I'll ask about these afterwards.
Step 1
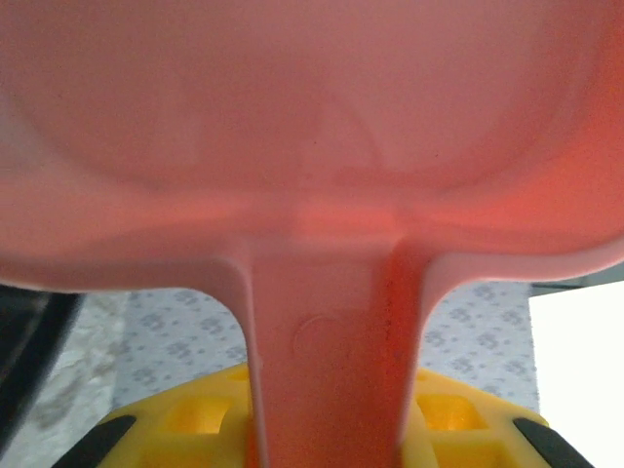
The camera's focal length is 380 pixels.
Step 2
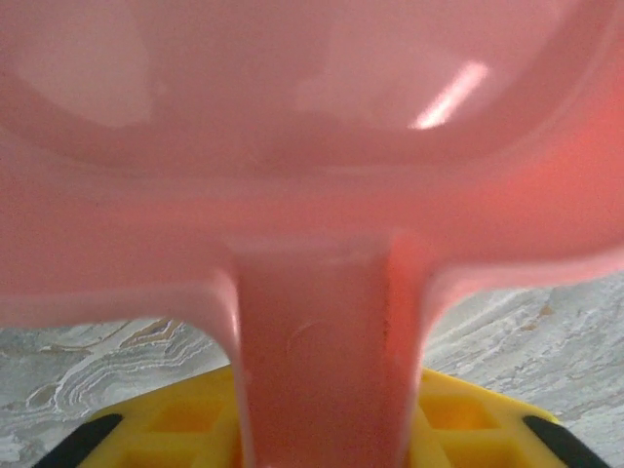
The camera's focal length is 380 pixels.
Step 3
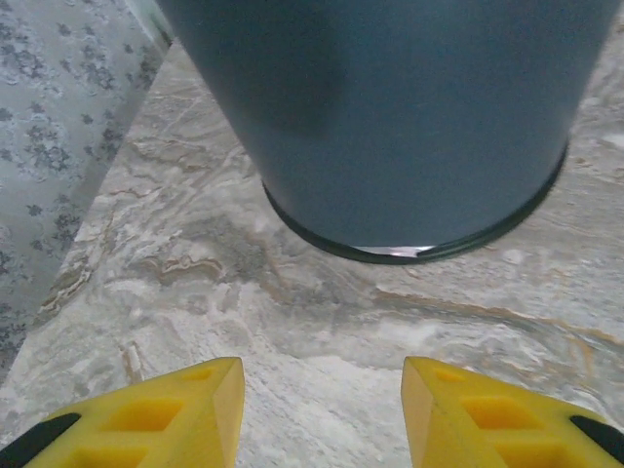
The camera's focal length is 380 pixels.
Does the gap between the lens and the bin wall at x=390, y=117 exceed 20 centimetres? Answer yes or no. no
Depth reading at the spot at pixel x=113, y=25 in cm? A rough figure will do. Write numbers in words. forty-three centimetres
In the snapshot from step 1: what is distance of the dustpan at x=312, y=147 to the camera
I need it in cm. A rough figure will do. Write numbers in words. eight centimetres
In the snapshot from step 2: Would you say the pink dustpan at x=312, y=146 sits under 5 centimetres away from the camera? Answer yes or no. no
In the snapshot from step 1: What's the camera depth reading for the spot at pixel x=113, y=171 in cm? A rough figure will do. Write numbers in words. eight centimetres
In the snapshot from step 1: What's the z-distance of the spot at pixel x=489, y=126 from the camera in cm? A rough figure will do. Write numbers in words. eight centimetres
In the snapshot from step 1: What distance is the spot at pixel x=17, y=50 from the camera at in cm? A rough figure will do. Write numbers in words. seven centimetres
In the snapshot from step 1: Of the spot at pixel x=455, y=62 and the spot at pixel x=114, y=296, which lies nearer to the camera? the spot at pixel x=455, y=62
